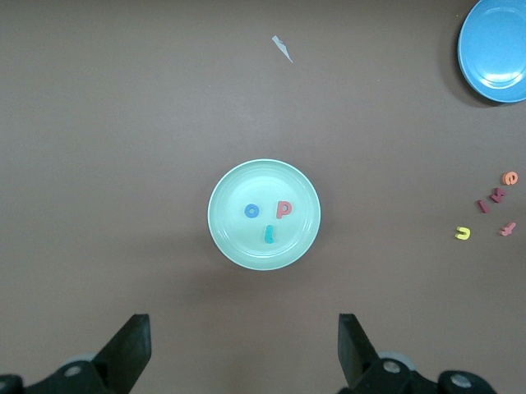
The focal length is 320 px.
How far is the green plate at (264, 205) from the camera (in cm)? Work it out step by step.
True span ≈ 19.6 cm
Edges: (208, 214), (320, 214)
Apparent span = 320 − 208 = 112 px
Distance = focal length × true span / apparent span = 320 × 19.6 / 112 = 56.0 cm
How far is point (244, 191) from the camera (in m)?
0.572
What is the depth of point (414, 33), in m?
0.568
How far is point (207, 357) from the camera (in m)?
0.605
